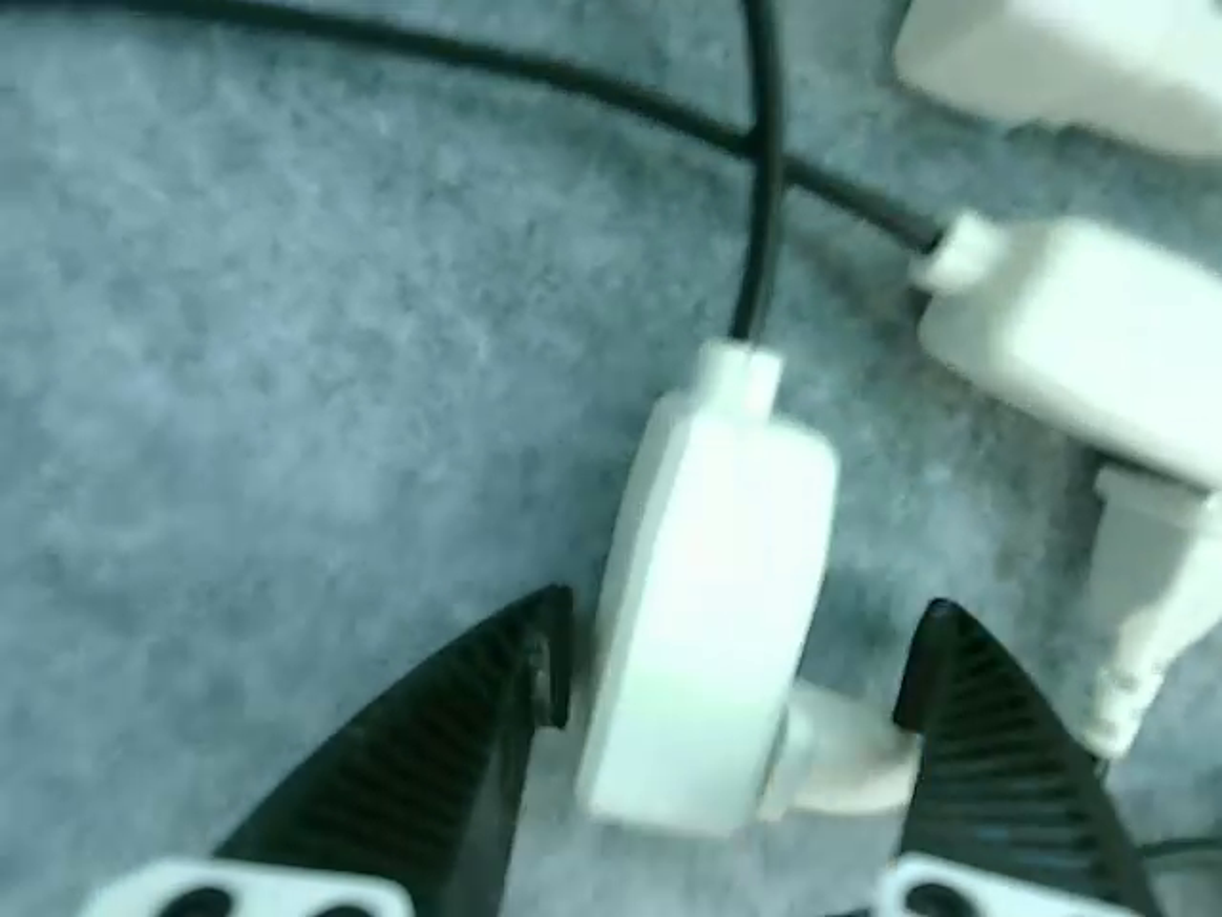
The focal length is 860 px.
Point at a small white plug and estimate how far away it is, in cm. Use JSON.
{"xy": [1146, 572], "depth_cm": 11.1}
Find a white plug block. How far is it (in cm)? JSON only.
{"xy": [711, 572], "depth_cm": 9.4}
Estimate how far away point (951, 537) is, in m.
0.126
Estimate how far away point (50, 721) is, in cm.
11.6
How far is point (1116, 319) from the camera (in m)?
0.093
